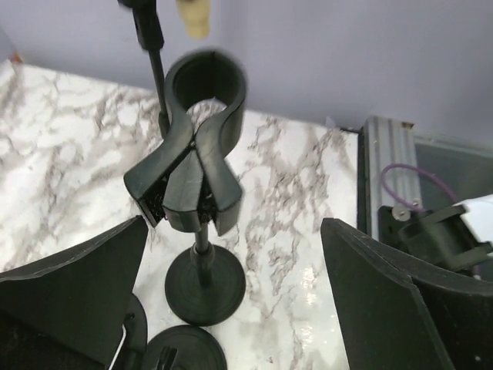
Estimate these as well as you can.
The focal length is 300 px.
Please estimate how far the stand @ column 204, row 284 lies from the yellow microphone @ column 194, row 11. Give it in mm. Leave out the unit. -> 318
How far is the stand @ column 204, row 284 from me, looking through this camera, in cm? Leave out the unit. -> 40.2
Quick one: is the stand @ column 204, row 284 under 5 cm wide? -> Nope.
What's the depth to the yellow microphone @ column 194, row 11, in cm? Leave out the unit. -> 27.9
